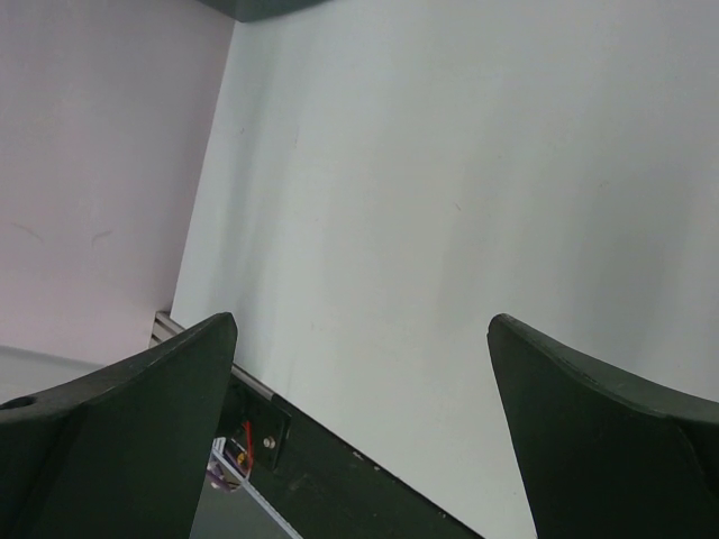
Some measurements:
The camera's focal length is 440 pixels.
### am i right that pixel (x=101, y=247) is further from camera than pixel (x=418, y=79)
Yes

### Does the camera see pixel (x=18, y=194) from a shorter distance than pixel (x=72, y=370)?
Yes

### Checking: how far is pixel (x=418, y=79) from pixel (x=18, y=194) in centimeters? Roughly is fine. Spell it out.
Fifty-seven centimetres

### Say the depth of pixel (x=317, y=55). In centimeters, please. Roughly is fine. Spell it out.
Fifty-six centimetres

### Along the viewing direction, how far away is pixel (x=689, y=88) in centimeters? Roughly is fine. Spell it out.
Twenty-eight centimetres

### Can you tell how far pixel (x=3, y=377) is from the camera in centimeters? Roughly is fine. Spell it out.
Sixty-five centimetres

### what's the real distance pixel (x=689, y=88) to pixel (x=101, y=247)
In centimeters, please. Roughly is fine. Spell it out.
Seventy-six centimetres

### What distance separates pixel (x=317, y=55) from pixel (x=3, y=377) in centimeters? Roughly is fine. Spell it out.
Sixty-five centimetres

